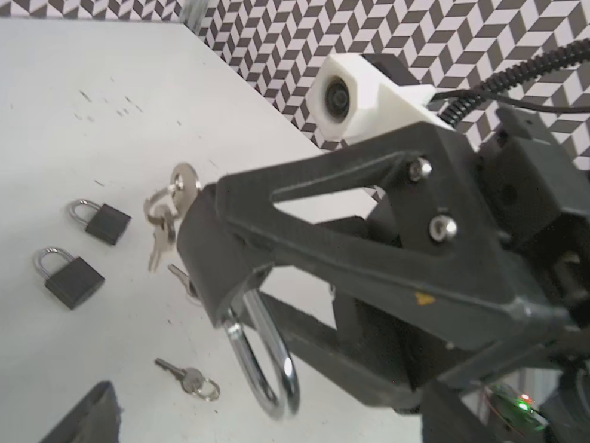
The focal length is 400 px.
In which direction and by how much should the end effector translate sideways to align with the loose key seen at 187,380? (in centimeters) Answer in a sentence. Lining my fingers up with the loose key seen at 187,380 takes a sideways move of 5.6 cm left.
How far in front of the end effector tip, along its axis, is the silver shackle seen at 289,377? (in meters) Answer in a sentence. The forward distance from the fingertips along the tool axis to the silver shackle seen at 289,377 is 0.010 m.
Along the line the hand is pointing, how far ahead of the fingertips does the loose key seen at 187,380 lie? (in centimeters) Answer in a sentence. To be level with the loose key seen at 187,380, the gripper must still advance 14.4 cm.
